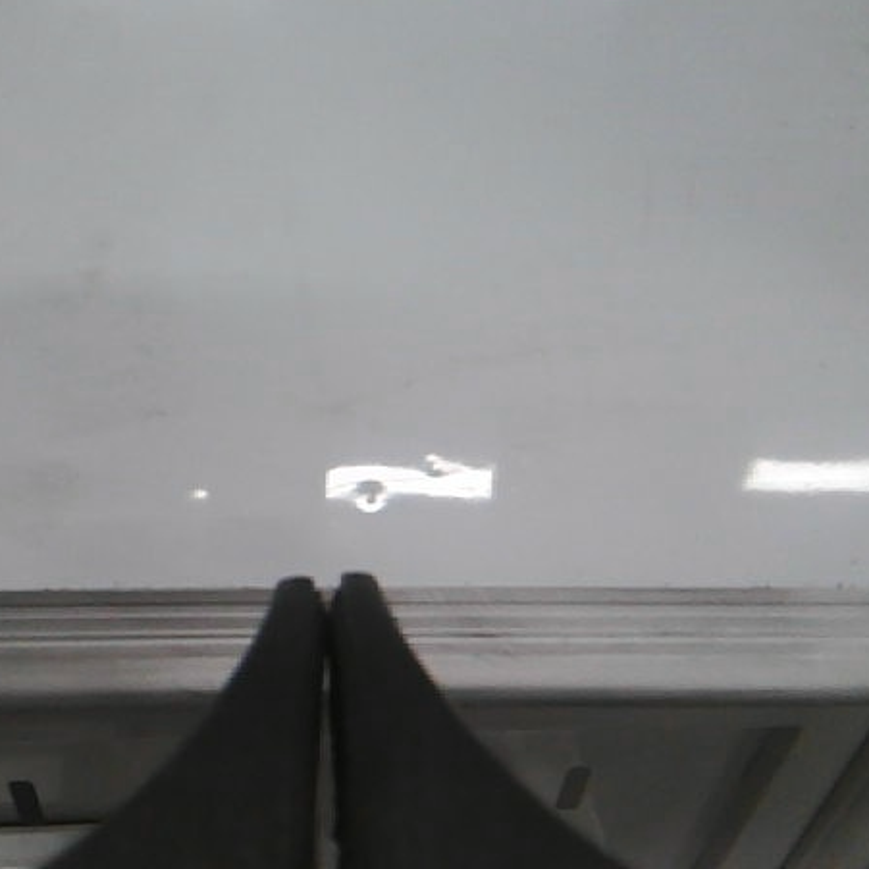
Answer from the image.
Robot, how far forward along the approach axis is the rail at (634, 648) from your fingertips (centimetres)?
4.9 cm

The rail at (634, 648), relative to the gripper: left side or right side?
right

